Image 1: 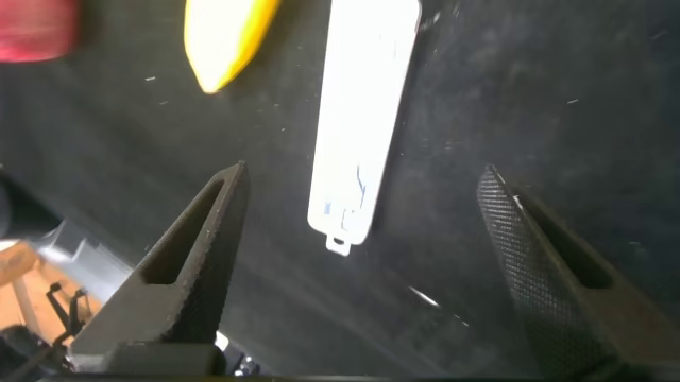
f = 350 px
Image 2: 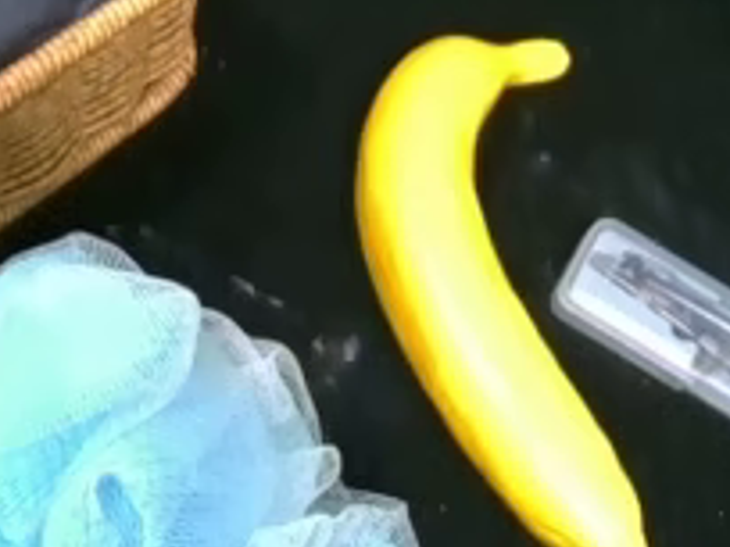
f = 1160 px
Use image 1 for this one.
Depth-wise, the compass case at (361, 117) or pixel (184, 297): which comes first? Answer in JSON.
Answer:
{"result": "pixel (184, 297)"}
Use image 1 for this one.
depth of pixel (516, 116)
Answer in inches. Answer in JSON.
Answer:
{"result_in": 5.6}
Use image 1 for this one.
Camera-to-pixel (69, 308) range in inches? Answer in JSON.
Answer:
{"result_in": 88.6}
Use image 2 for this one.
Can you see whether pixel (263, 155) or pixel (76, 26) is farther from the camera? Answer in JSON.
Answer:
{"result": "pixel (263, 155)"}
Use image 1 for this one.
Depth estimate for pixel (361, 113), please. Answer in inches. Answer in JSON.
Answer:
{"result_in": 6.5}
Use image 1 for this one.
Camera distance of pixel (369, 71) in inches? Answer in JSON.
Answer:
{"result_in": 6.0}
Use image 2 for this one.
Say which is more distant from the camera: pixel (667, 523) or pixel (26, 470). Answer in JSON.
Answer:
{"result": "pixel (667, 523)"}
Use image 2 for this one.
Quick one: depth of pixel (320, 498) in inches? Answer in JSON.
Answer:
{"result_in": 9.9}
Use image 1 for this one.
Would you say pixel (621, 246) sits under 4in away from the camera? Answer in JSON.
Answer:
{"result": false}
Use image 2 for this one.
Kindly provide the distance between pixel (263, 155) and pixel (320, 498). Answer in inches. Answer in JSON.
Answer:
{"result_in": 6.0}
